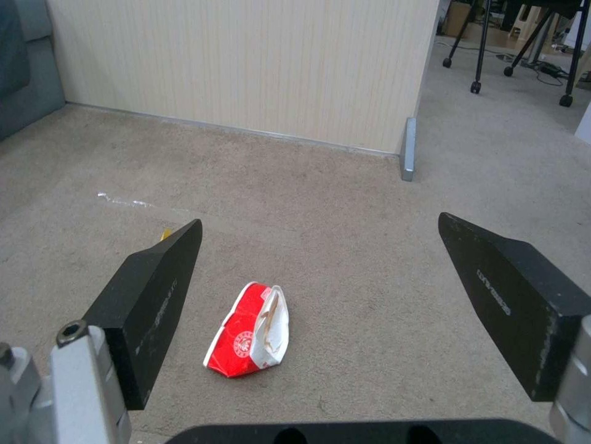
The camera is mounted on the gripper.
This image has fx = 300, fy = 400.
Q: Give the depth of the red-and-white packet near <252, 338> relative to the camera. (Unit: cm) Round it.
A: 49 cm
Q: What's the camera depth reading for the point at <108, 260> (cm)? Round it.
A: 61 cm
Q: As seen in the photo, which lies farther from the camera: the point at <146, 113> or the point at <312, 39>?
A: the point at <146, 113>
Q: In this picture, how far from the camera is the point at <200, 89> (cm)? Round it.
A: 103 cm
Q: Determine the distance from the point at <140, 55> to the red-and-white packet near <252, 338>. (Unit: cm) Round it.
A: 88 cm
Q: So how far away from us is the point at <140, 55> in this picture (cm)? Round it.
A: 100 cm
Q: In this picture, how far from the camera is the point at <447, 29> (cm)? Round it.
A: 323 cm
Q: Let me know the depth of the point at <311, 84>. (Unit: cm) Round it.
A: 99 cm
